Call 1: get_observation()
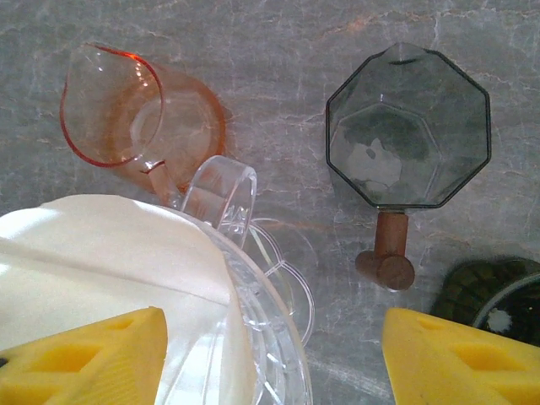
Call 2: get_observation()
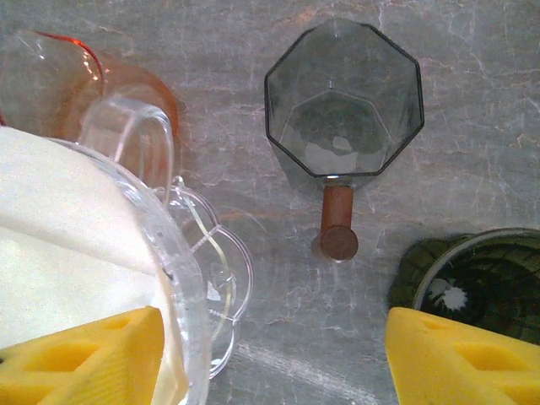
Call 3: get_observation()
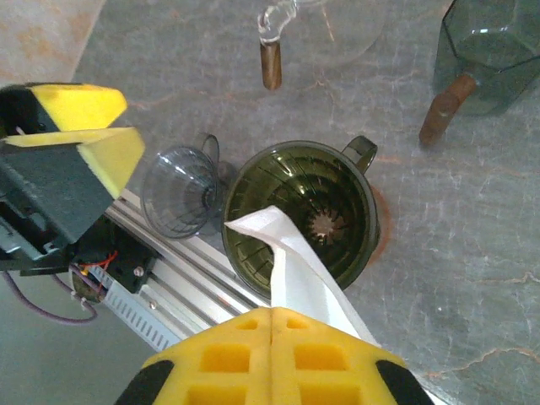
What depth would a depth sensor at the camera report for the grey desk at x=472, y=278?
31.0 centimetres.
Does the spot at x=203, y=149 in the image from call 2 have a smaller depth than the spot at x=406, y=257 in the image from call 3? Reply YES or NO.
YES.
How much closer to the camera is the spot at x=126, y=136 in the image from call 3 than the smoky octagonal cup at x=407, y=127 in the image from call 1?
6.9 centimetres.
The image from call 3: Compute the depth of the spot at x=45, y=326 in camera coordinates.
53.4 centimetres.
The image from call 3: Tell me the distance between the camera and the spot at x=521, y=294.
29.3 centimetres.
